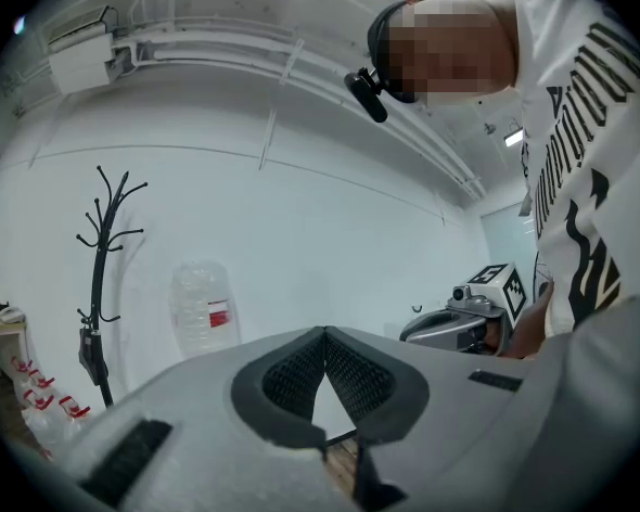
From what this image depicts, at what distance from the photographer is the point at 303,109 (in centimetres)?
132.1

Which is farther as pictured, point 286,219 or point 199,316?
point 286,219

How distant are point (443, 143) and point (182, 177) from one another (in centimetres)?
263.2

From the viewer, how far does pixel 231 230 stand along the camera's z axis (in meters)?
0.91

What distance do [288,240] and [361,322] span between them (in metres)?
0.80

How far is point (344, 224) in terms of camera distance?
4.118ft

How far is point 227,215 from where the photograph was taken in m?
0.91

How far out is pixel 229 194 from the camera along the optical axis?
932 millimetres

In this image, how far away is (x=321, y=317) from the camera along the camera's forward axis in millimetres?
1041

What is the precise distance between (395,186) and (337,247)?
44.50 inches

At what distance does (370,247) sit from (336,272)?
396 mm

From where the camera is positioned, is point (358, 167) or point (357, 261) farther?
point (358, 167)

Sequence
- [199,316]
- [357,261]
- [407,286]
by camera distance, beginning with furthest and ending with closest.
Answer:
[407,286] > [357,261] > [199,316]

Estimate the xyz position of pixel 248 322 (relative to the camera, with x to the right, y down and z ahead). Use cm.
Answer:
(-40.1, 37.9, 85.8)

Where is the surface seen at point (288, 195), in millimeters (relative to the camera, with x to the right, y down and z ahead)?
(-227, -424, 1100)

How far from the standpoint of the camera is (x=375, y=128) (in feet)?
5.81

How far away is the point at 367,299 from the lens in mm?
1219
